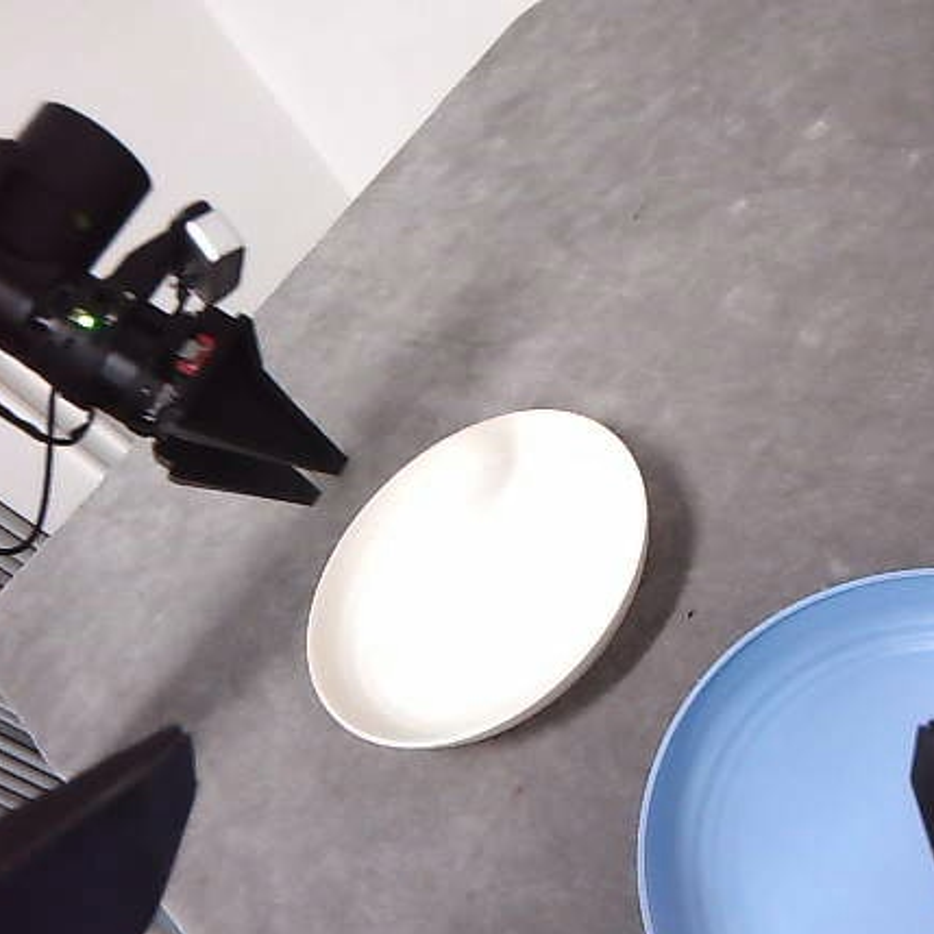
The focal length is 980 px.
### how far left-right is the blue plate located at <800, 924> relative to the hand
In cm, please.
8.5 cm to the right

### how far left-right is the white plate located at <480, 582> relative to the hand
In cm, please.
3.8 cm to the left

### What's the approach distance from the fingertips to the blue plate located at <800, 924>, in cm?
Roughly 16.5 cm

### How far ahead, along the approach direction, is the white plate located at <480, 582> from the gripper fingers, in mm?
Roughly 359 mm

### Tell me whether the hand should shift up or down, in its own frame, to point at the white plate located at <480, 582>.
Down

